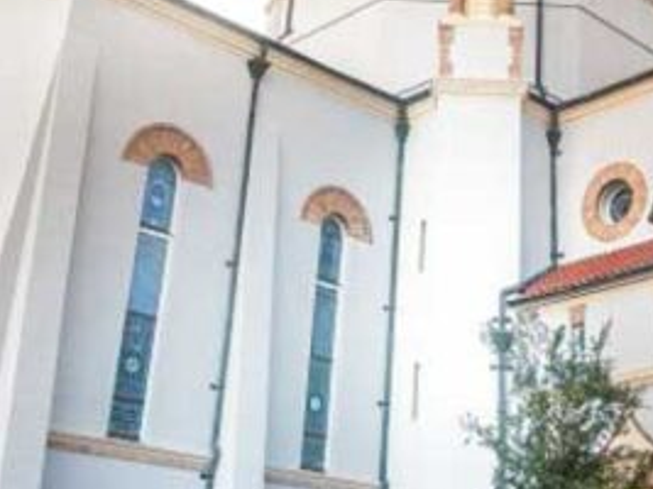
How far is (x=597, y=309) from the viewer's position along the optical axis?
19395 millimetres

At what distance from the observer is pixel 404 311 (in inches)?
861

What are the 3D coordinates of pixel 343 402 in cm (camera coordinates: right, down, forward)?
(35, 264, 2080)

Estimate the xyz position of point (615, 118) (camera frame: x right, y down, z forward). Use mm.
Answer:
(5570, -2413, 22550)

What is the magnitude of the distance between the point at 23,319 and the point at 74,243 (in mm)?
1648

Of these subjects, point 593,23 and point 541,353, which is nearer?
point 541,353

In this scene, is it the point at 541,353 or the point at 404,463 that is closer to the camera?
the point at 541,353

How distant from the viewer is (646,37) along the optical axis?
27.3m

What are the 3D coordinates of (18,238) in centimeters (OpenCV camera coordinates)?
(-422, -14, 1787)

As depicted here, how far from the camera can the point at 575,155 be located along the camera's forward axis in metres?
23.0

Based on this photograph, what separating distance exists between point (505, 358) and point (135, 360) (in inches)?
217

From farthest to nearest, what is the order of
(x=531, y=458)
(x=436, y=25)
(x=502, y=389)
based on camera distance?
(x=436, y=25)
(x=502, y=389)
(x=531, y=458)

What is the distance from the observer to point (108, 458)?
1781 cm

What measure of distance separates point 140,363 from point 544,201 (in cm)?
820

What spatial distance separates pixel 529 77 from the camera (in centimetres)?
2481

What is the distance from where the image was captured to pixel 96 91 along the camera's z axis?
19262 millimetres

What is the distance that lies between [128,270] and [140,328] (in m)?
0.90

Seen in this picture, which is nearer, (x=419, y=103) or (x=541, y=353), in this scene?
(x=541, y=353)

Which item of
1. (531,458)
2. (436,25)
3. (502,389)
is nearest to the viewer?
(531,458)

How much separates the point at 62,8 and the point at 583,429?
10.5m

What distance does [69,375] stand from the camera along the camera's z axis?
58.8 ft

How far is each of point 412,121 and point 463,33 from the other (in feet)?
6.64

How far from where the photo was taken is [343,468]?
67.1 ft
